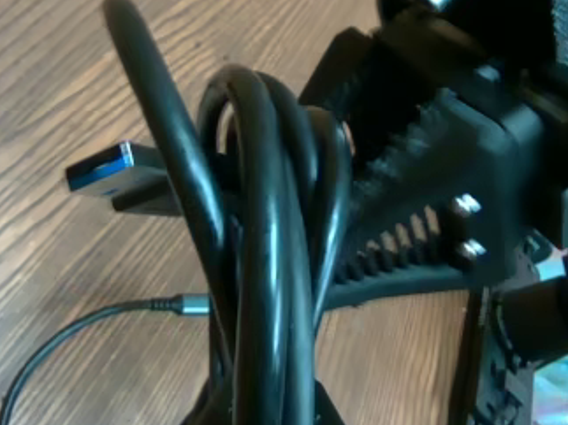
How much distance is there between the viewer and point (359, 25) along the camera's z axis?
59.9 cm

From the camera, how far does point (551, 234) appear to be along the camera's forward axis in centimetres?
16.3

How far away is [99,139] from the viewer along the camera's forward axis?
343 millimetres

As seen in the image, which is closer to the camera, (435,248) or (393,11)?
(435,248)

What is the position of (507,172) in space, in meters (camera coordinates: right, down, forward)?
(0.057, -0.010, 0.147)

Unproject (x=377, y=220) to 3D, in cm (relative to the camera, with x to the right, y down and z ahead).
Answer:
(2.5, 0.2, 15.5)

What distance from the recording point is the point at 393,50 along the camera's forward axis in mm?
177

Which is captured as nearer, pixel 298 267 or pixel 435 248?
pixel 298 267

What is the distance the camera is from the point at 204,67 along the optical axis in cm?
42.6

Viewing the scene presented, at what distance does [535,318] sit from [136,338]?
319mm

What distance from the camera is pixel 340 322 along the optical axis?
414 mm

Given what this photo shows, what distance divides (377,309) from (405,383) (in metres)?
0.058

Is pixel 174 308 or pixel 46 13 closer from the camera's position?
pixel 174 308

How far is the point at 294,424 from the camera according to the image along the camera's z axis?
66 millimetres

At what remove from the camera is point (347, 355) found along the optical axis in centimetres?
40.7

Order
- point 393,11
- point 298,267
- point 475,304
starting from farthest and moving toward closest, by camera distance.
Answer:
point 475,304 → point 393,11 → point 298,267

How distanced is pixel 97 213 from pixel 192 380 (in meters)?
0.109

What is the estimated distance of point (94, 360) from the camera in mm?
292

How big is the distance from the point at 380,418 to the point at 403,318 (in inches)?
3.46

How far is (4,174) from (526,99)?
25.7cm

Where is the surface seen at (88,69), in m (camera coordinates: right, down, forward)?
(-0.123, -0.090, 0.358)

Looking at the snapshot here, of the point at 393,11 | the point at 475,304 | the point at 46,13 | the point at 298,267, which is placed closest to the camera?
the point at 298,267

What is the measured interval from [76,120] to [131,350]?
5.48 inches
